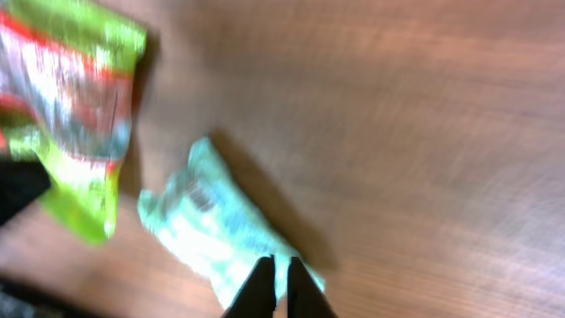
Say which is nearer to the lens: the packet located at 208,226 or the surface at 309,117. Should be the surface at 309,117.
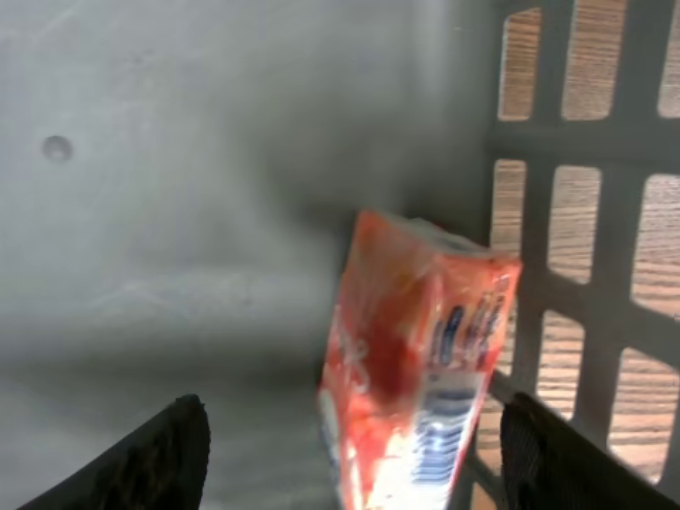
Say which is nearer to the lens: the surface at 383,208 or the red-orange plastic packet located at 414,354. Should be the red-orange plastic packet located at 414,354.
